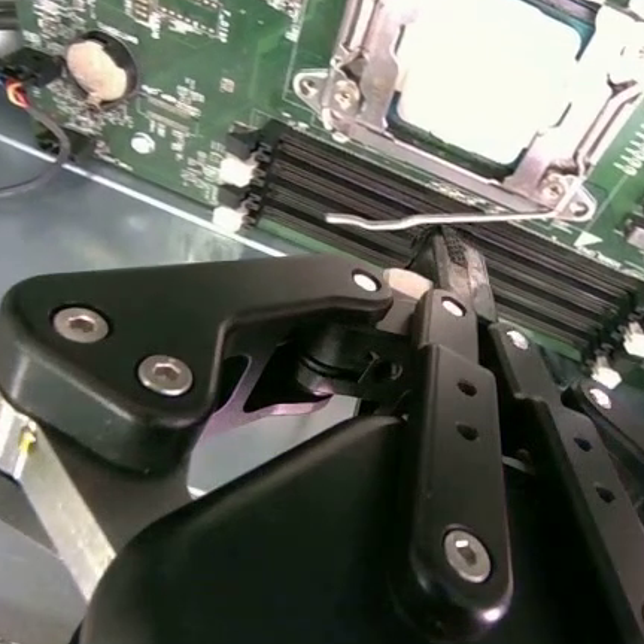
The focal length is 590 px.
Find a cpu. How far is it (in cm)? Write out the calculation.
Position in the image: (494, 72)
Edges: (408, 34), (561, 110)
Apparent span = √((561 − 408)² + (110 − 34)²) = 171 px
Actual span ≈ 4.8 cm
Depth = focal length × actual span / apparent span = 590 × 4.8 / 171 = 16.6 cm
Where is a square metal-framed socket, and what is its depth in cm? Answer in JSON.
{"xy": [362, 63], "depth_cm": 17.0}
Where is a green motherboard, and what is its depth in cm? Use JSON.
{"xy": [169, 40], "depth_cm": 18.5}
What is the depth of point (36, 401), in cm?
7.0
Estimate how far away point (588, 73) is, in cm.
15.9
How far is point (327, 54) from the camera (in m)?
0.177
